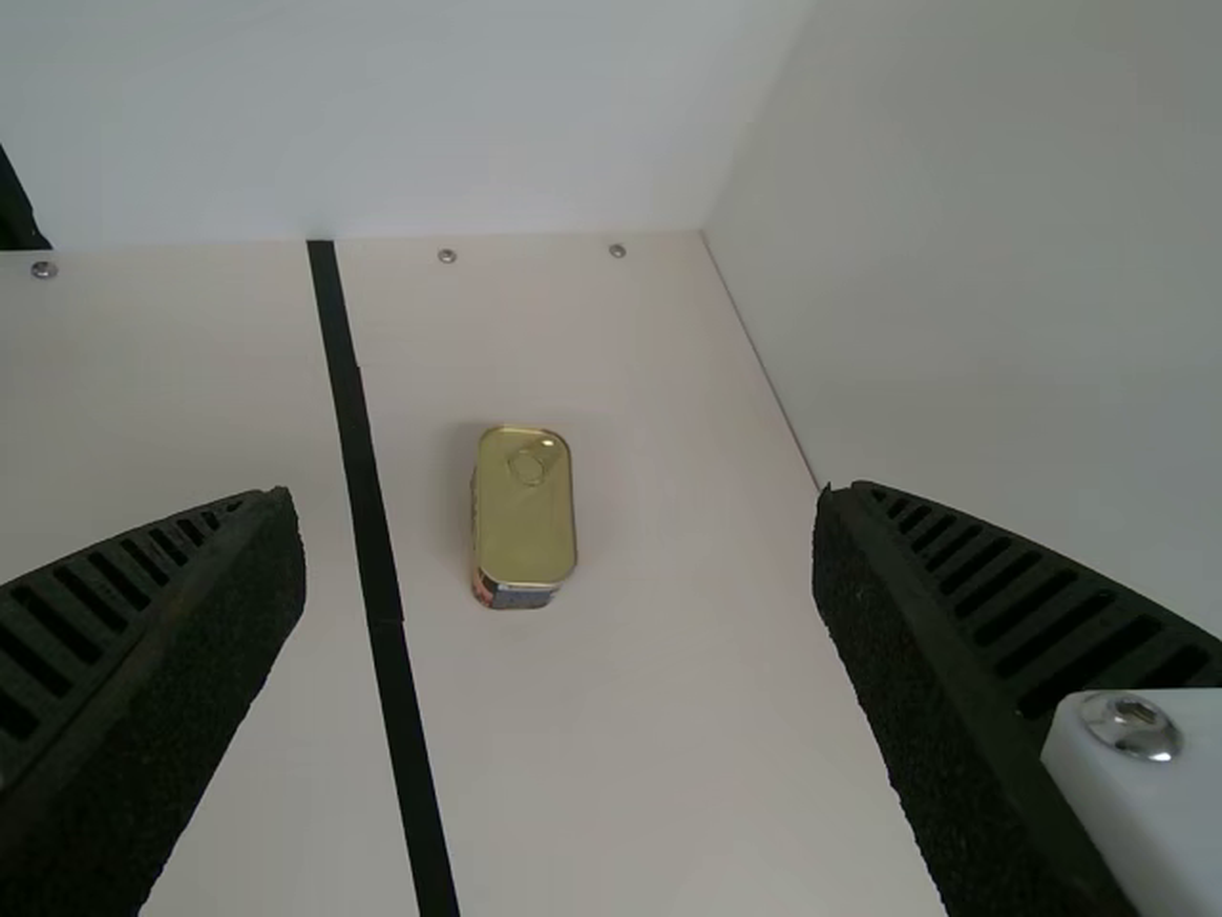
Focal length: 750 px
The true width of the tin is 6 cm.
From where the picture was taken, the tin is about 43 cm away.
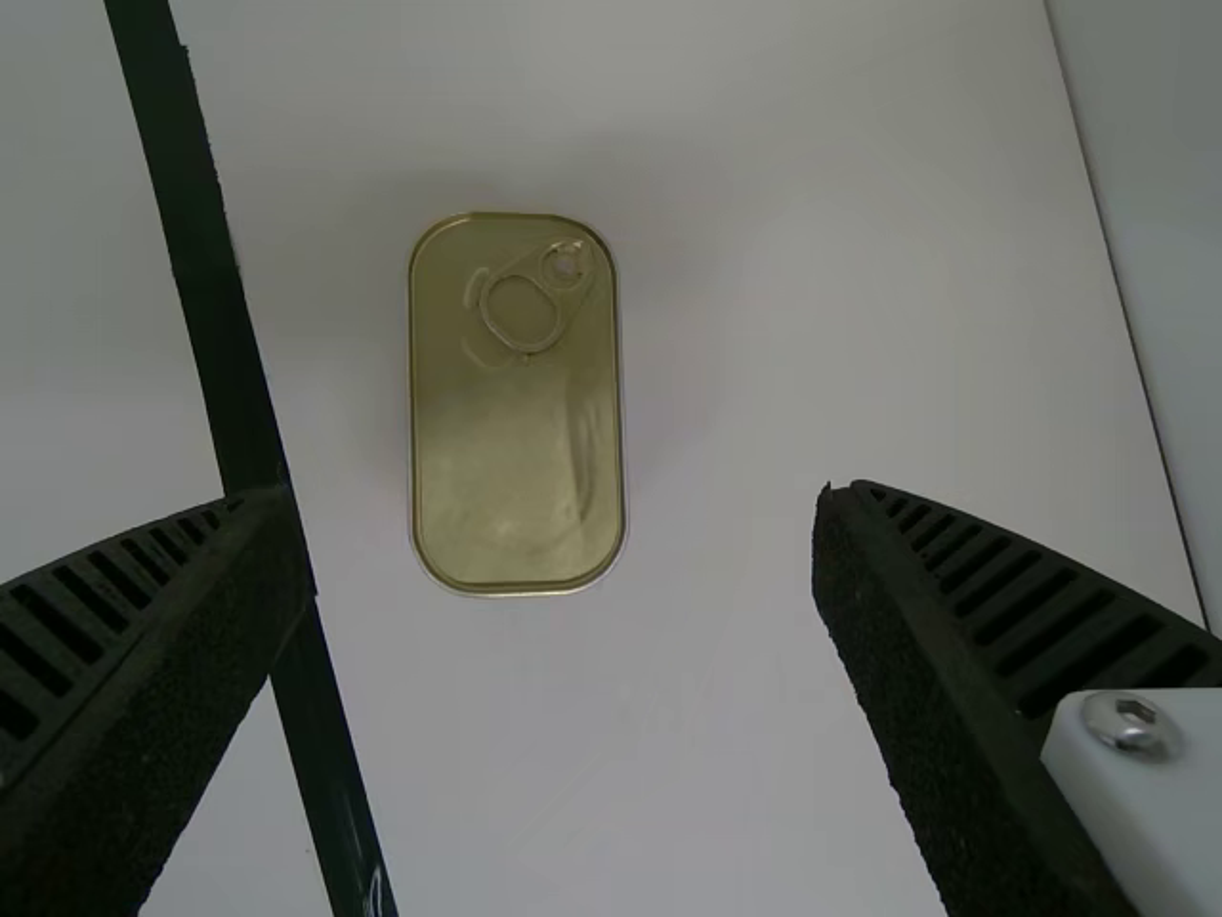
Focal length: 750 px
From where the picture was taken, the tin is about 20 cm away.
